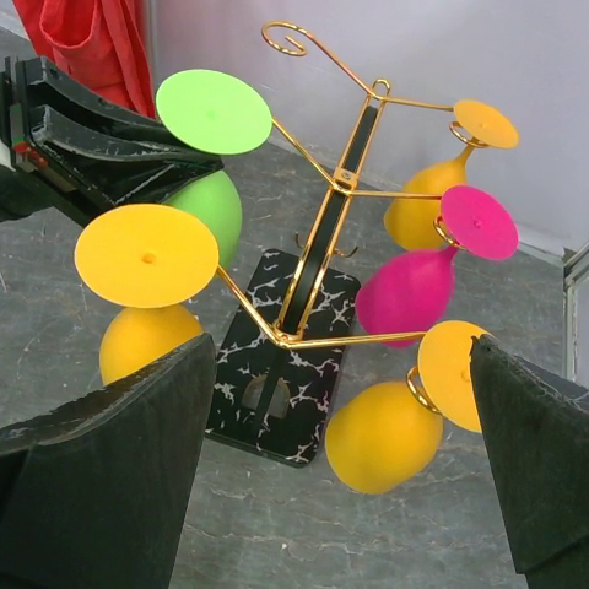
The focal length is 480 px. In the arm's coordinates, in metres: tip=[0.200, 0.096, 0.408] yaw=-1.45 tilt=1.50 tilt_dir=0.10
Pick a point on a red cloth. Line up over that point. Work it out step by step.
Red cloth: pixel (92, 37)
Going straight down, the gripper lands at: (240, 538)
Error right in the image ≈ -0.181 m
Error up in the image ≈ 0.322 m
Image right, in the arm's axes = (cos(yaw), sin(yaw)) = (cos(-1.45), sin(-1.45)) = (0.121, -0.993)
Image up, in the arm's axes = (-sin(yaw), cos(yaw)) = (0.993, 0.121)
Move = error right × image right + error up × image up = -0.181 × (0.121, -0.993) + 0.322 × (0.993, 0.121) = (0.298, 0.219) m
New position = tip + move = (0.200, 0.096) + (0.298, 0.219) = (0.498, 0.315) m
Distance to move = √(0.298² + 0.219²) = 0.370 m
Lined up before the move (within 0.02 m)? 0.370 ≥ 0.02, so no
